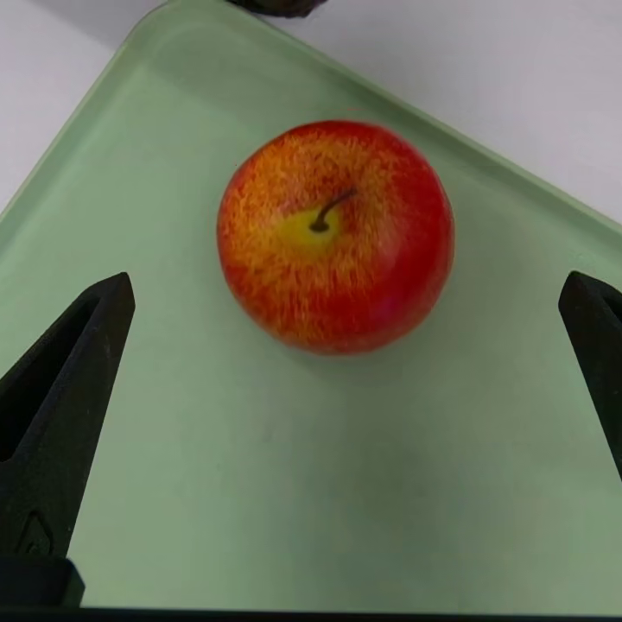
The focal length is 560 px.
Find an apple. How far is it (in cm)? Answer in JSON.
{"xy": [336, 217], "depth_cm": 16.8}
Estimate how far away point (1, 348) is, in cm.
26.4
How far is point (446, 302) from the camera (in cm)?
22.4
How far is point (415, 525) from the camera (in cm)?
21.4
